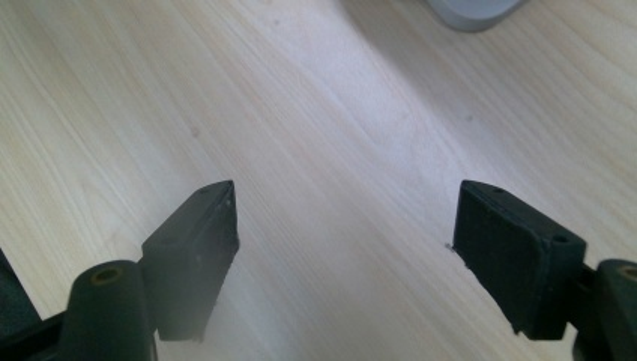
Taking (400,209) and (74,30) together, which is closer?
(400,209)

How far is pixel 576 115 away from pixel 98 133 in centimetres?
28.4

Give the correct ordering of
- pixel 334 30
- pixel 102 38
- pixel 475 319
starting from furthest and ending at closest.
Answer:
pixel 102 38
pixel 334 30
pixel 475 319

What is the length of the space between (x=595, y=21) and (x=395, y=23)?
0.107 m

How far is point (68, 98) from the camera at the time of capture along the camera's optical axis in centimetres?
21.7

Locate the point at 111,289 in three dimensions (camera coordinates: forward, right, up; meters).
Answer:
(0.060, -0.038, -0.020)

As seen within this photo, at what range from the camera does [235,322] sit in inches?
7.45

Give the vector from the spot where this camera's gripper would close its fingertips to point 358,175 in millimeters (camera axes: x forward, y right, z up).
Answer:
(74, 14, 9)

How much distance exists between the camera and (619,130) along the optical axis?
17.1 centimetres

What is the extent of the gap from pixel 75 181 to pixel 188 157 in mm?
79

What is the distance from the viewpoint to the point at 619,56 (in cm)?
17.5

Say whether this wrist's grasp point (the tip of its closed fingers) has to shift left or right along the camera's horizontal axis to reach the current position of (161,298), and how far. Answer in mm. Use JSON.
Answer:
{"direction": "left", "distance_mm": 42}

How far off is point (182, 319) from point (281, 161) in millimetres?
130

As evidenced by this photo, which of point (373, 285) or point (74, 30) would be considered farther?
point (74, 30)

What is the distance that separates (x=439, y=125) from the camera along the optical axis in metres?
0.183

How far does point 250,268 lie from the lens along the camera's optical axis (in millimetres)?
191

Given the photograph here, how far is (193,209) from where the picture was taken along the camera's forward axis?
81 millimetres

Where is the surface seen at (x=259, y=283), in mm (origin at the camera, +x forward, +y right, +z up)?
(189, -34, -60)

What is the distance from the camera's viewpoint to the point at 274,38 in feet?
0.659

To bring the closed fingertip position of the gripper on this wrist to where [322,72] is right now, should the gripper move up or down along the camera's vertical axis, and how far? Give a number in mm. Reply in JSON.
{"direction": "up", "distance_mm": 70}

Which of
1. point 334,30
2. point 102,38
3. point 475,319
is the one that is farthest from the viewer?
point 102,38

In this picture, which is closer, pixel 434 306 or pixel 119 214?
pixel 434 306

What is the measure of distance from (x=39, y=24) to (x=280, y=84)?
0.179m

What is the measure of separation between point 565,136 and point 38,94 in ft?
1.076

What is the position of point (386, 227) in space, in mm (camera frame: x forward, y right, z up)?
(182, 38, -27)

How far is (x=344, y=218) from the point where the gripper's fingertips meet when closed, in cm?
7.5

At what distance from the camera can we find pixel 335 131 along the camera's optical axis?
191 millimetres
